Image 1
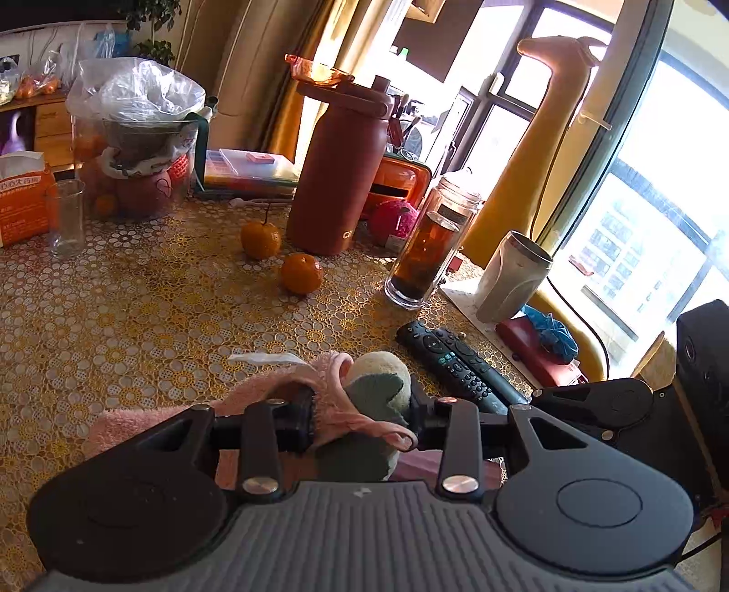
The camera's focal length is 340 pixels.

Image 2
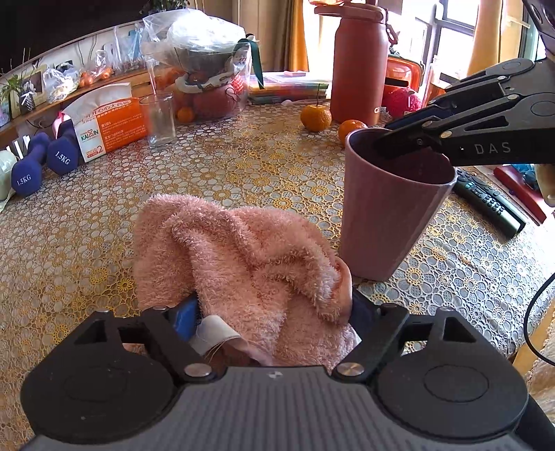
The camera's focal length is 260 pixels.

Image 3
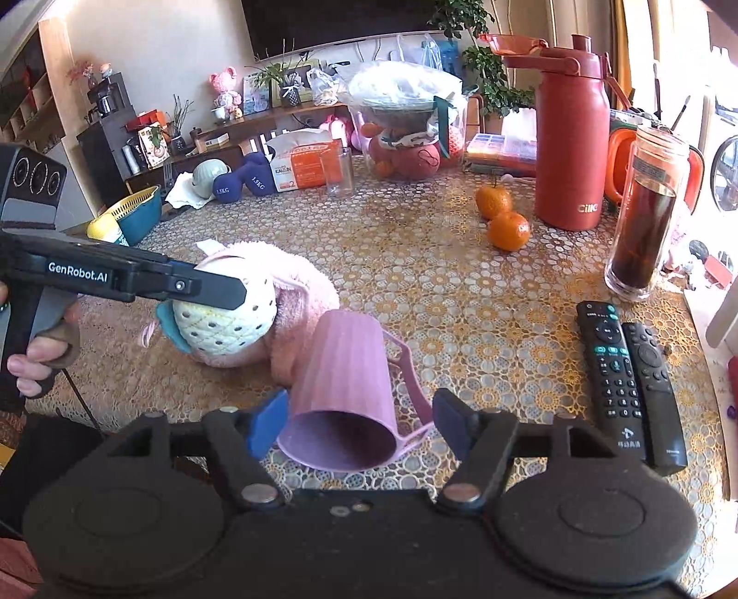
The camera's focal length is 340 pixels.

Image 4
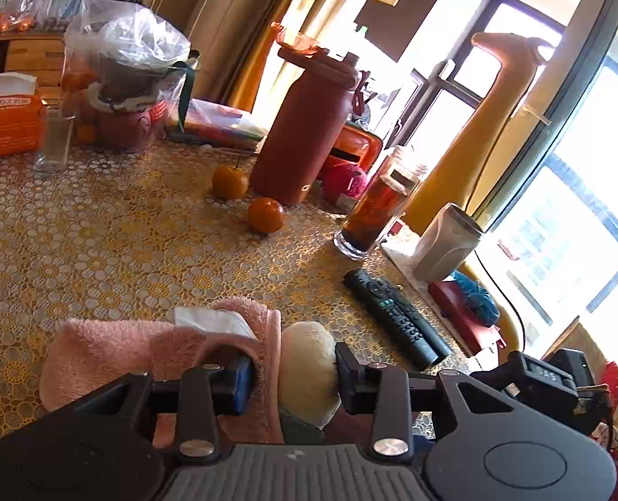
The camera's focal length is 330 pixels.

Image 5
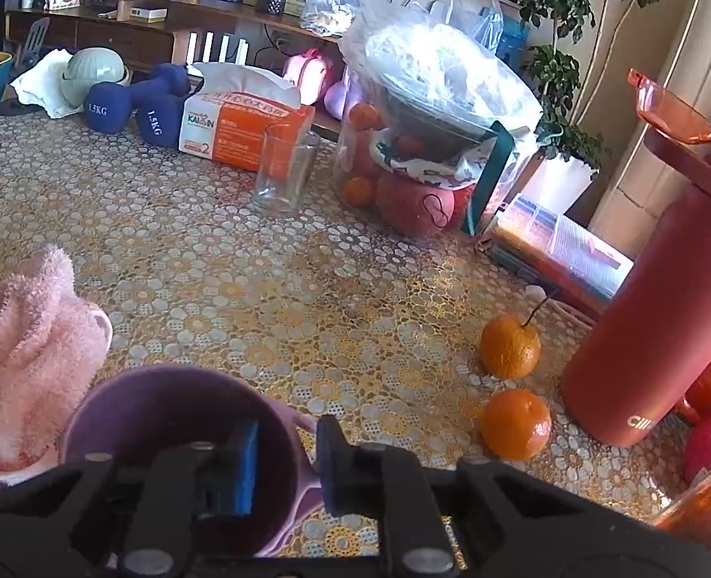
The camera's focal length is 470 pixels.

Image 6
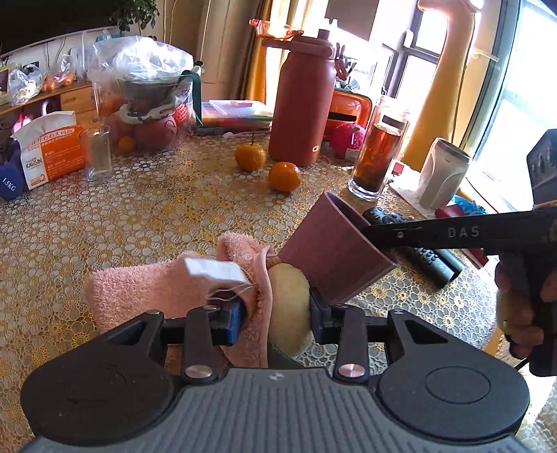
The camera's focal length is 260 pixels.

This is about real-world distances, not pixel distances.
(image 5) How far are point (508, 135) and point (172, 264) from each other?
30.5 cm
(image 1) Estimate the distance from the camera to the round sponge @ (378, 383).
12.7 cm
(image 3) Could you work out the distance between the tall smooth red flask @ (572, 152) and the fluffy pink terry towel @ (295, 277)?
35.8 cm
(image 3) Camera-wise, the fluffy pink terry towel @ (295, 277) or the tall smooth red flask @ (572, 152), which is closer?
the fluffy pink terry towel
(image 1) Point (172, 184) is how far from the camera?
41.2 cm
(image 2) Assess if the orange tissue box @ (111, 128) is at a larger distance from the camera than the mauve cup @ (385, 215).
yes
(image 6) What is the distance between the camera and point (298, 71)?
37.6 cm
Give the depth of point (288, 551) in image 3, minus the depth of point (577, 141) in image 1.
-81.8 cm
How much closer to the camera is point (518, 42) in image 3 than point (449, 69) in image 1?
153.9 cm
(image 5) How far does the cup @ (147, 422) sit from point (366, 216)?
38.0 cm
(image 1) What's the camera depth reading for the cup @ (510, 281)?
46.0 cm
